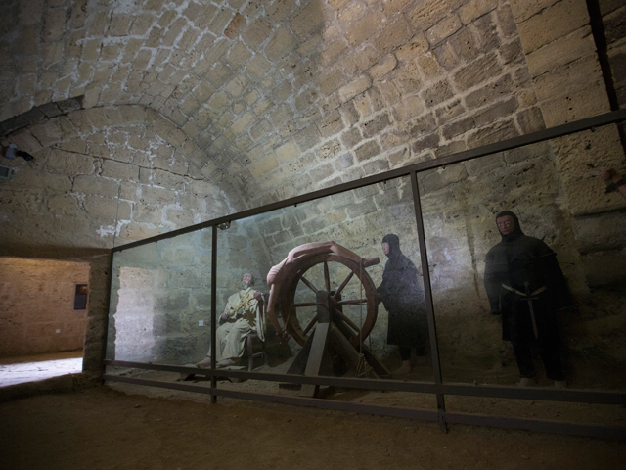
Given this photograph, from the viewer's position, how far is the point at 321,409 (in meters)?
2.48

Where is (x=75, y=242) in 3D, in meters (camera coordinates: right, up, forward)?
(-3.19, -0.10, 4.32)

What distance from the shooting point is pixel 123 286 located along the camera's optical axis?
14.6ft

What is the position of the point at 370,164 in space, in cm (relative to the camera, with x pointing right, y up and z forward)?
(73, 90, 394)

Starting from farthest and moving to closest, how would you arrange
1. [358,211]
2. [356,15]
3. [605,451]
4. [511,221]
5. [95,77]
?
1. [95,77]
2. [356,15]
3. [358,211]
4. [511,221]
5. [605,451]

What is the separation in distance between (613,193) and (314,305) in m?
2.31

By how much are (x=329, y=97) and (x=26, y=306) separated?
939cm

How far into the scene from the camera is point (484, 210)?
2.36 metres

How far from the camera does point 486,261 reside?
7.02 feet

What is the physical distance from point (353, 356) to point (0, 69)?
4.43 m

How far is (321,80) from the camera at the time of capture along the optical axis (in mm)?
3725

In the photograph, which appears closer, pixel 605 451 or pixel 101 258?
pixel 605 451

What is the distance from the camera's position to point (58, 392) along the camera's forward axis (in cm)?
389

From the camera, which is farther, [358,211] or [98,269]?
[98,269]

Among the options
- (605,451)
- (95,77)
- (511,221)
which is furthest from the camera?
(95,77)

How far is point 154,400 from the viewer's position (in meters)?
3.22

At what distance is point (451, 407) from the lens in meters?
2.35

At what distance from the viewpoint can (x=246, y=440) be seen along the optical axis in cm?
212

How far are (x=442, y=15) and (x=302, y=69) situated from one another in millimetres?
1596

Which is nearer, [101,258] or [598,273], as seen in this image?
[598,273]

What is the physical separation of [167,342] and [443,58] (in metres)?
4.23

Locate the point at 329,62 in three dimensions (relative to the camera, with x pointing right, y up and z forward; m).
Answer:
(0.19, 1.96, 3.56)

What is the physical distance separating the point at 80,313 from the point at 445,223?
10.3 metres
